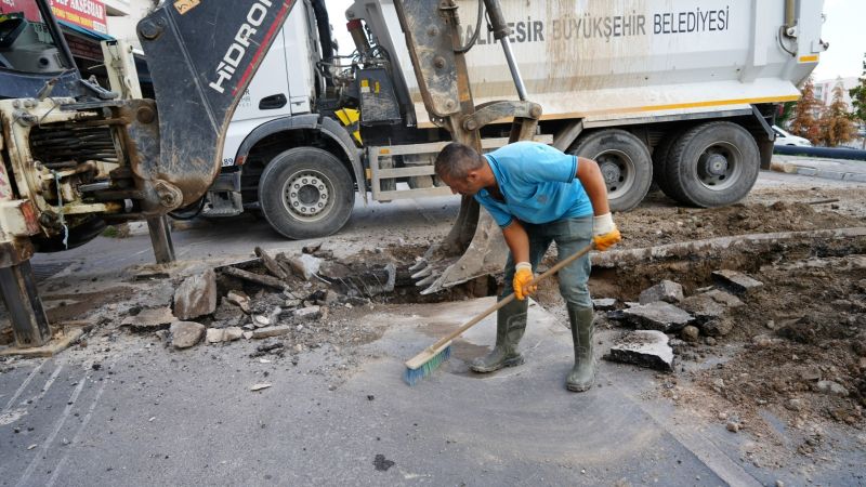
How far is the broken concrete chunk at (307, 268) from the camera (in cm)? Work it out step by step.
Edges: (288, 261), (322, 261)
Physical size ≈ 29.8 cm
Apparent size = 322 - 288 = 34 px
Focal length ≈ 560 px
Depth = focal length * physical size / apparent size = 560 * 29.8 / 34 = 490.8 cm
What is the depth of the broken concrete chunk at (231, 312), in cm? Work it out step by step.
Edges: (220, 300), (244, 314)
Physical size ≈ 21.4 cm
Apparent size = sqrt((244 - 220)^2 + (314 - 300)^2) = 28 px
Depth = focal length * physical size / apparent size = 560 * 21.4 / 28 = 428.0 cm
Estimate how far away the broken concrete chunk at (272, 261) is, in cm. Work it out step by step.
Edges: (255, 246), (285, 279)
Physical size ≈ 38.5 cm
Apparent size = sqrt((285 - 255)^2 + (279 - 246)^2) = 45 px
Depth = focal length * physical size / apparent size = 560 * 38.5 / 45 = 479.1 cm
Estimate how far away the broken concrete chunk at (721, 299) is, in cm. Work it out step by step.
Edges: (708, 290), (741, 306)
Physical size ≈ 26.8 cm
Apparent size = sqrt((741 - 708)^2 + (306 - 290)^2) = 37 px
Depth = focal length * physical size / apparent size = 560 * 26.8 / 37 = 405.6 cm
